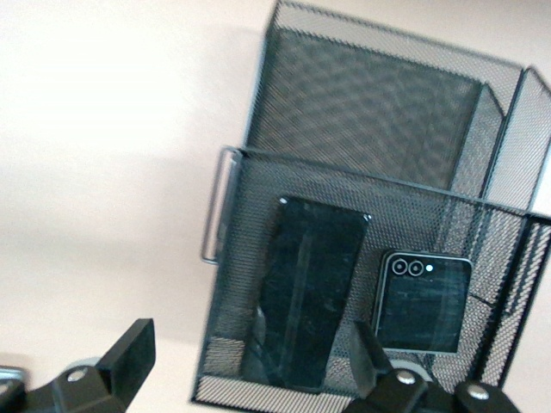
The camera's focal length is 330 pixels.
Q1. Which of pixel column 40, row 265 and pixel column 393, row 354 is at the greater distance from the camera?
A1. Pixel column 40, row 265.

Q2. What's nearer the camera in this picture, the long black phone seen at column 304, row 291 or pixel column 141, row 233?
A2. The long black phone seen at column 304, row 291.

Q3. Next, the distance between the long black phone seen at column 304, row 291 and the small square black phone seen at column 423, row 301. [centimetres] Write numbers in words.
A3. Nine centimetres.

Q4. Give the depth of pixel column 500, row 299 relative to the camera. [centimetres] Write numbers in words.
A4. Twenty-eight centimetres.

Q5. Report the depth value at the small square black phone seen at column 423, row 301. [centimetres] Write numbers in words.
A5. Twenty-six centimetres.

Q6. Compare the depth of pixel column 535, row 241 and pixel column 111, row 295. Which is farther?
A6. Pixel column 111, row 295.

